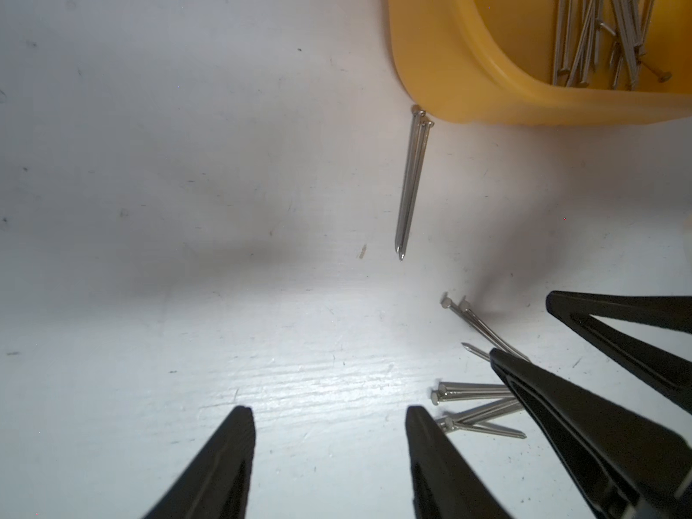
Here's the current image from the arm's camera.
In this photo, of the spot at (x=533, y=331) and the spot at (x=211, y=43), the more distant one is the spot at (x=533, y=331).
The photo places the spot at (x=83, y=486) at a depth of 133 mm.
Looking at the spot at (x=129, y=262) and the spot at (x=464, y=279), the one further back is the spot at (x=464, y=279).
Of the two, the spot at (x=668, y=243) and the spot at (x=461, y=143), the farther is the spot at (x=668, y=243).
